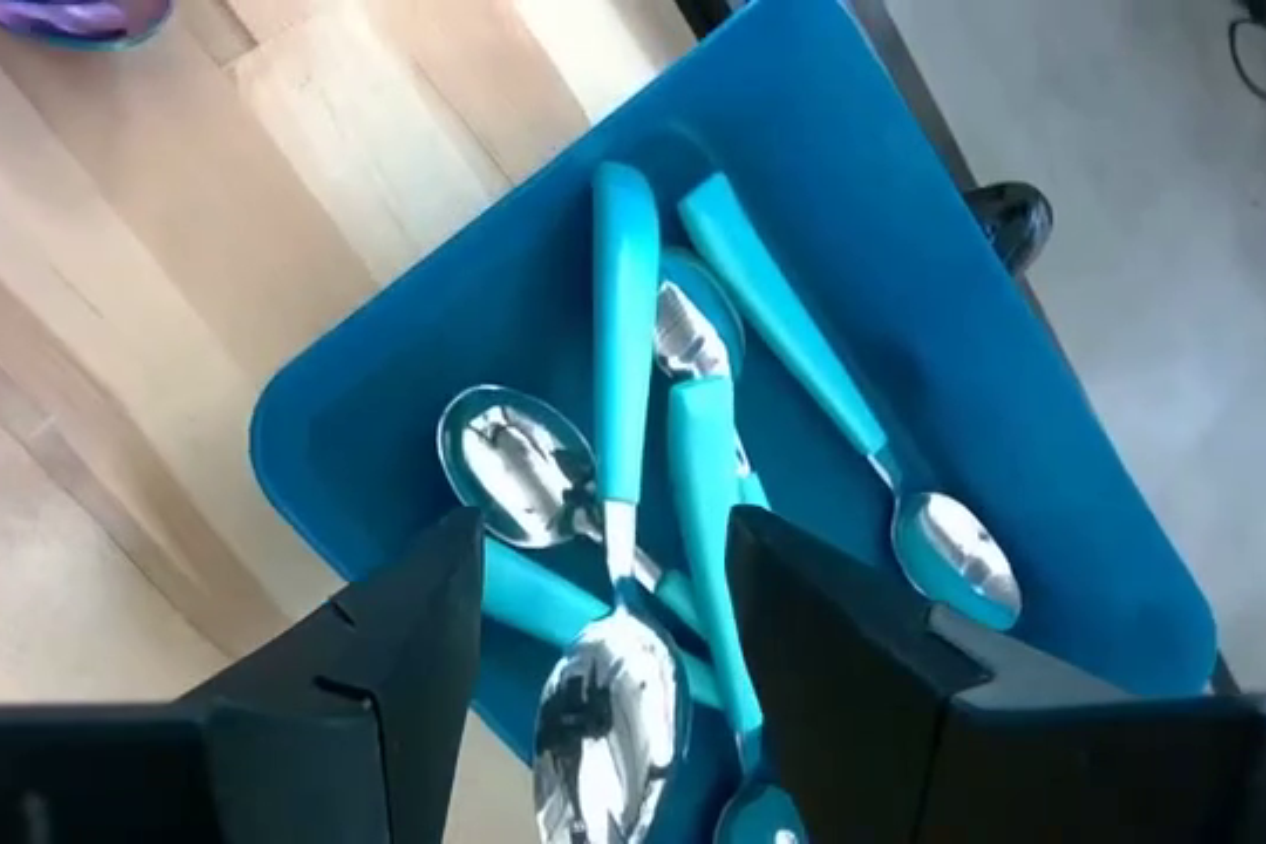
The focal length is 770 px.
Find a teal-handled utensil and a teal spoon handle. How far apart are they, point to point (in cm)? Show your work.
Teal-handled utensil: at (538, 601), depth ≈ 21.6 cm
Teal spoon handle: at (730, 244), depth ≈ 23.6 cm
Gap across the image ≈ 12.0 cm
Depth gap = 23.6 - 21.6 = 2.0 cm
Total distance = √(gap across the image² + depth gap²) = √(12.0² + 2.0²) = 12.2 cm
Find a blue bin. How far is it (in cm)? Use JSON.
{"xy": [777, 109], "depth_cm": 23.0}
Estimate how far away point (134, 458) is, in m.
0.19
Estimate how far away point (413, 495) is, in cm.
21.8
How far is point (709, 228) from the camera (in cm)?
23.6
